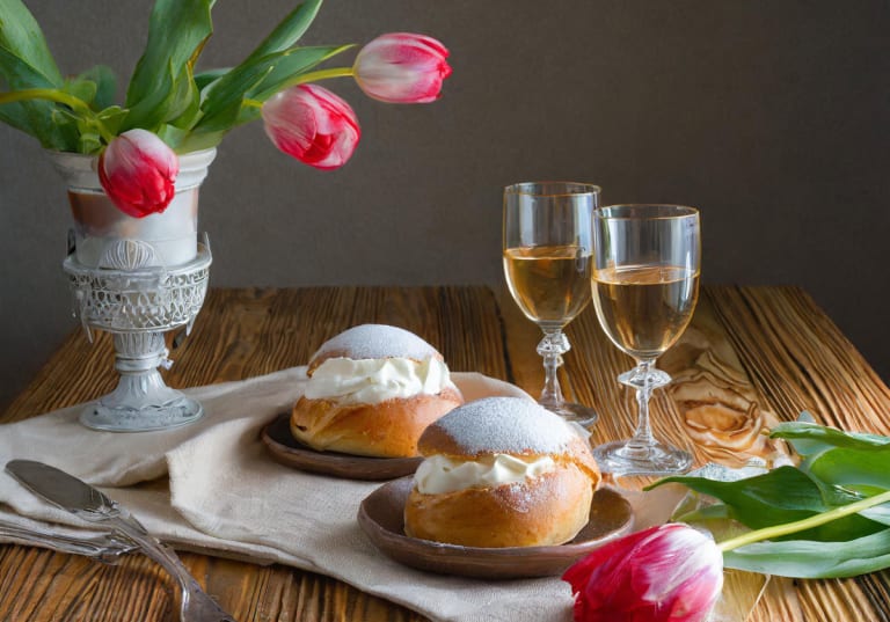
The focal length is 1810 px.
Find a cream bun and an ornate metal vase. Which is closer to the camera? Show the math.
Cream bun: at (502, 476), depth ~ 93.3 cm
Ornate metal vase: at (136, 288), depth ~ 118.0 cm
Depths: 93.3 < 118.0
Closer to the camera: cream bun
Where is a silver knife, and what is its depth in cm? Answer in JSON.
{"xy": [119, 525], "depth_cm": 98.3}
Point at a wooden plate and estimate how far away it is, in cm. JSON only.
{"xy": [481, 558], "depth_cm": 91.5}
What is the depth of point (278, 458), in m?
1.11
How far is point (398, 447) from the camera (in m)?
1.08
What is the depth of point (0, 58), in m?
1.12
